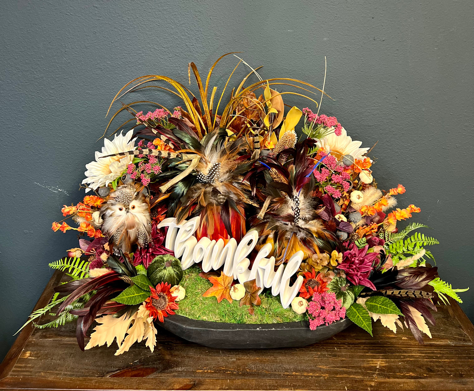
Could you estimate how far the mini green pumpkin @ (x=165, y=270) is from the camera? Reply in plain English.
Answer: Looking through the camera, the mini green pumpkin @ (x=165, y=270) is about 0.881 m away.
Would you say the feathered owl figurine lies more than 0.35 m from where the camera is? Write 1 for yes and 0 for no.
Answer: 1
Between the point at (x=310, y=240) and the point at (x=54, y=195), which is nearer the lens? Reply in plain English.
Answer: In the comparison between the point at (x=54, y=195) and the point at (x=310, y=240), the closer to the camera is the point at (x=310, y=240).
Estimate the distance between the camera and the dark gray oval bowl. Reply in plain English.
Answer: From the viewpoint of this photo, the dark gray oval bowl is 0.824 m away.
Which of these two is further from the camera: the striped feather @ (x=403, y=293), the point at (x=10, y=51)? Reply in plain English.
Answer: Of the two, the striped feather @ (x=403, y=293) and the point at (x=10, y=51), the farther is the point at (x=10, y=51).
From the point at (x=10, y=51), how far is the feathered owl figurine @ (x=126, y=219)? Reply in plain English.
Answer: distance from the point at (x=10, y=51) to the feathered owl figurine @ (x=126, y=219) is roughly 0.517 m
